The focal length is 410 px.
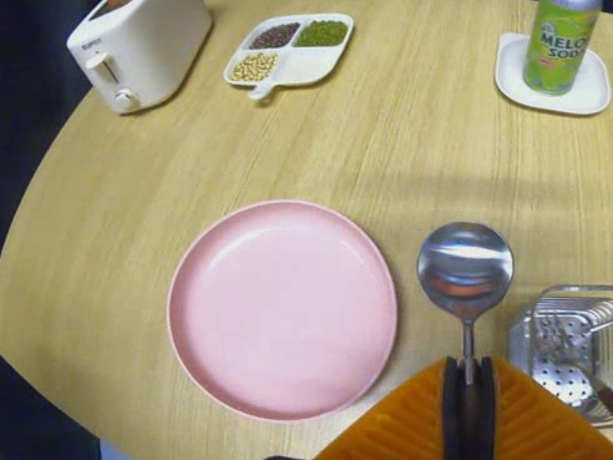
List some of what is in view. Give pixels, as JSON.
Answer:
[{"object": "spoon", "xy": [466, 274]}]

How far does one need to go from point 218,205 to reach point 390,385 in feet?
0.818

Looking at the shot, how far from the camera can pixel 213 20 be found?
60.4 centimetres

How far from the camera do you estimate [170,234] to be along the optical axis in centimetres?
41.0

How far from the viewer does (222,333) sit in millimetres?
338

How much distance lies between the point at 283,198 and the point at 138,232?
175 mm

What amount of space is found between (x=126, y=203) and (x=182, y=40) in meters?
0.257

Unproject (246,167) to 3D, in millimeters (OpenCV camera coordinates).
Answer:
(-65, -71, 420)

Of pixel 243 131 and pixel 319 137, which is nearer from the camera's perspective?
pixel 319 137

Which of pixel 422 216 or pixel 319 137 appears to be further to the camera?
pixel 319 137

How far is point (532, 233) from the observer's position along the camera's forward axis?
0.991ft

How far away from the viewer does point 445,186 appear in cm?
34.7

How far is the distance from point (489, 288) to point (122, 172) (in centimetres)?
46.3

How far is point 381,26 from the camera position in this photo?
0.482 meters

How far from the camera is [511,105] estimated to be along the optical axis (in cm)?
36.7

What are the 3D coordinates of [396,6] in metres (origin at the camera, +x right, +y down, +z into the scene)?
(0.102, -0.367, 0.501)

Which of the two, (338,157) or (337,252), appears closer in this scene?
(337,252)

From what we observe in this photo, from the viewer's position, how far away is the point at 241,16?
0.586m
